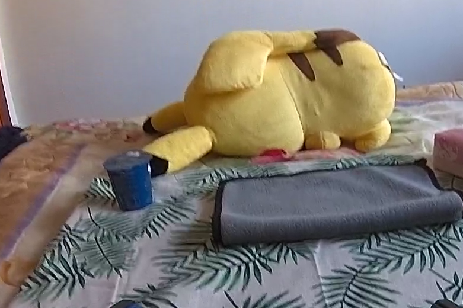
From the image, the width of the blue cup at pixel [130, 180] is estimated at 60 mm.
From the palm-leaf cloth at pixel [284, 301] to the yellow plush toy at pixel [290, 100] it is 449 mm.
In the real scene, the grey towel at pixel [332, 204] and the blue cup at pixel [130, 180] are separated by 258 mm, point to point.
